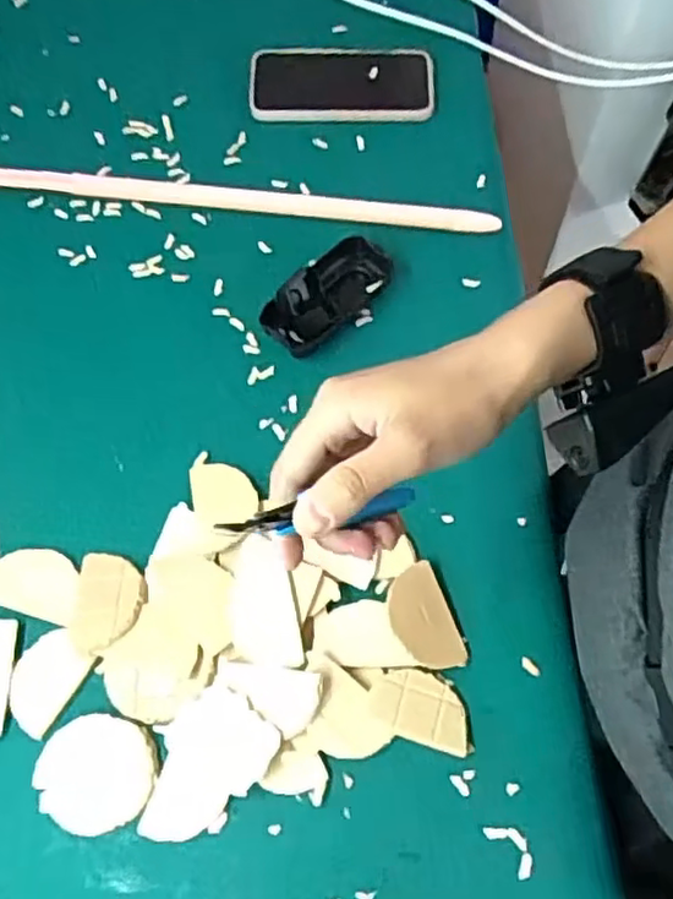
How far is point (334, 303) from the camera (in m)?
0.583
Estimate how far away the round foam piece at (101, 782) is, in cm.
46.8
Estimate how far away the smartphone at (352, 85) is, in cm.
68.8
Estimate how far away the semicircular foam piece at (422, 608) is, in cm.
50.5
